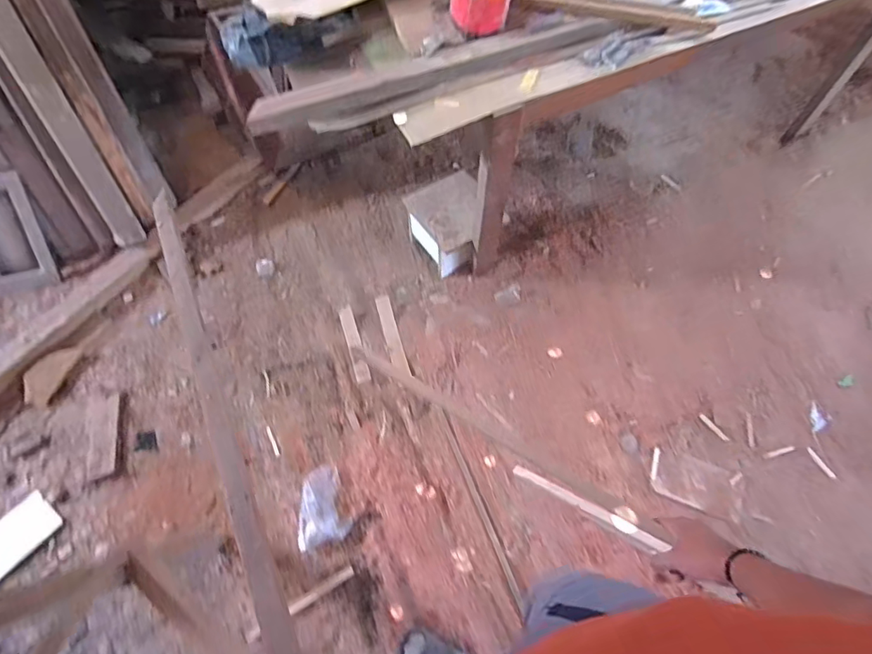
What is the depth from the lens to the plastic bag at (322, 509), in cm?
147.8
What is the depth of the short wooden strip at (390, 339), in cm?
177.9
